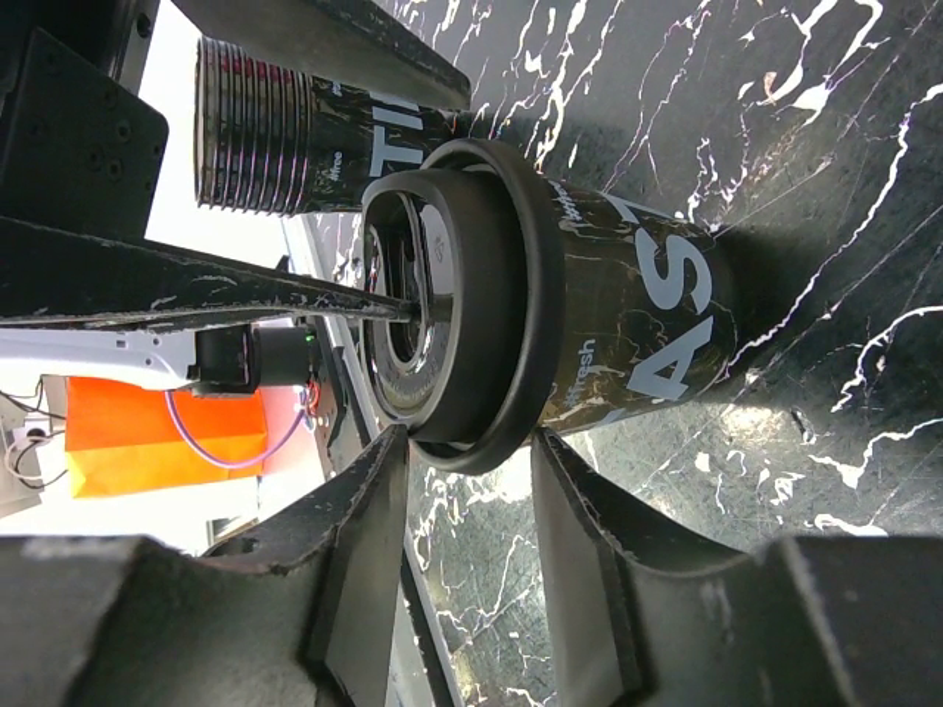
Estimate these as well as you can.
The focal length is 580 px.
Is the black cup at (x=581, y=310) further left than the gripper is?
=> no
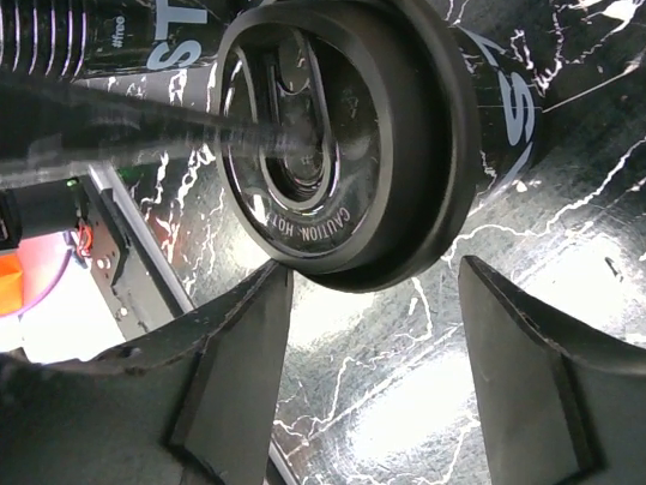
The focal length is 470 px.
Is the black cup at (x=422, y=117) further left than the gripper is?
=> no
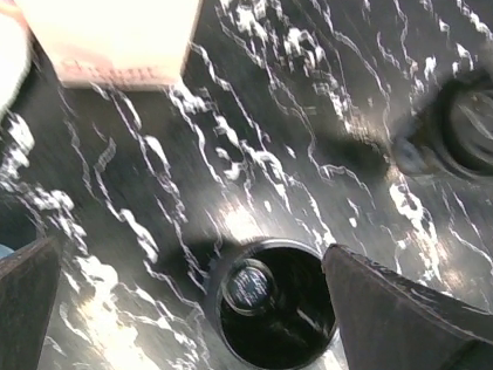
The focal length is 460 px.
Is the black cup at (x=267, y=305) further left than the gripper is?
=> no
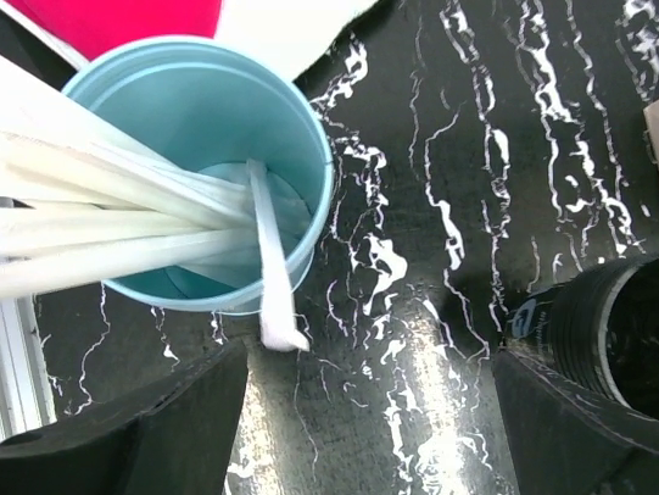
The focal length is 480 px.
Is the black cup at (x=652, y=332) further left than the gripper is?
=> no
